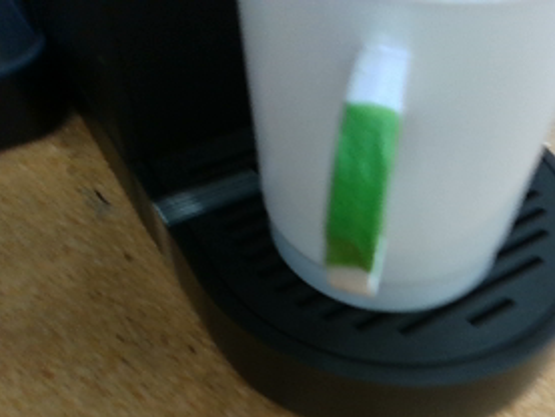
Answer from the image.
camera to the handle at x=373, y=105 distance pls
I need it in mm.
Close to 84 millimeters.
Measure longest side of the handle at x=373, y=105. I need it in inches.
close to 1.5 inches
